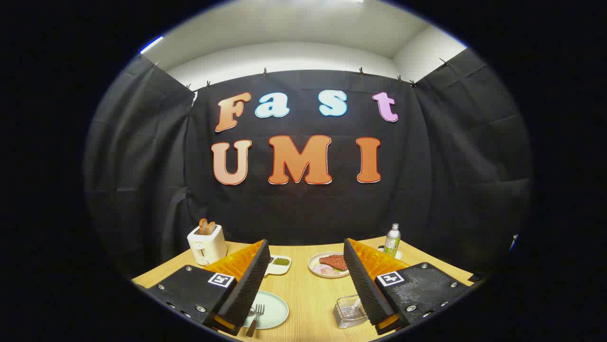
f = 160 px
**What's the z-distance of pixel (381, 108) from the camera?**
Approx. 89.7 cm.

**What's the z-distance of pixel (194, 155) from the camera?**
Approx. 90.0 cm.

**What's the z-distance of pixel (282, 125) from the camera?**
Approx. 89.0 cm.

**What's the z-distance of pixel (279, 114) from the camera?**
Approx. 89.2 cm.

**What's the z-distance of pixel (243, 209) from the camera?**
Approx. 88.3 cm.

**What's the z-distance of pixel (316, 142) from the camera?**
Approx. 88.3 cm.

